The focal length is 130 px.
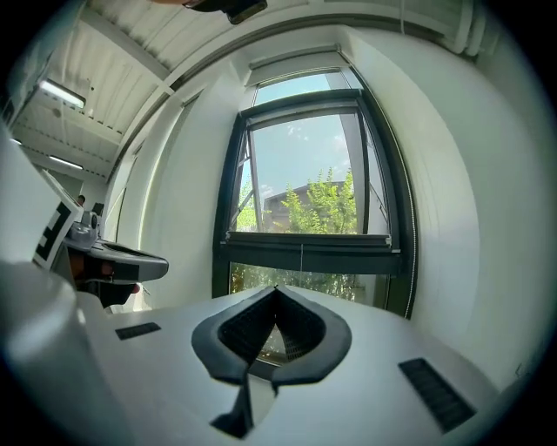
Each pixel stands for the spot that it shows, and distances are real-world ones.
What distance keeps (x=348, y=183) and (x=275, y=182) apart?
427 mm

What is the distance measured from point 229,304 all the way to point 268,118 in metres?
0.92

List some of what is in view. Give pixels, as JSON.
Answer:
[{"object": "window", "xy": [305, 192]}]

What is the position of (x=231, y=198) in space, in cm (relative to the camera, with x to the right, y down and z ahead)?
(-21.8, -10.6, 60.5)

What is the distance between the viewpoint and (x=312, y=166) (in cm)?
72.1

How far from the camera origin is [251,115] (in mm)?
679

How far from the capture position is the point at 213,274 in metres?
0.54

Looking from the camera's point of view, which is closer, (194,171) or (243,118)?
(194,171)

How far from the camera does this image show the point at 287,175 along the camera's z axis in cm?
77.0

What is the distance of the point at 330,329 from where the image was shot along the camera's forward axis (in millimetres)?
50

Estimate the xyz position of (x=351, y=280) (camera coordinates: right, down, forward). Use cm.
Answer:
(37.1, 30.3, 58.0)

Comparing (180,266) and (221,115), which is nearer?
(180,266)

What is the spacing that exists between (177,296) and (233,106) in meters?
1.00

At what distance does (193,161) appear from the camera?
0.44 meters

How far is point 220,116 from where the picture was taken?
1.796ft

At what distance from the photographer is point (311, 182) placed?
734mm

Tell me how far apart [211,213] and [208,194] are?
8.4 cm

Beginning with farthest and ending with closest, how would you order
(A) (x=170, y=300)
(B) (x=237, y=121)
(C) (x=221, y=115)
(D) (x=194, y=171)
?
1. (B) (x=237, y=121)
2. (C) (x=221, y=115)
3. (D) (x=194, y=171)
4. (A) (x=170, y=300)
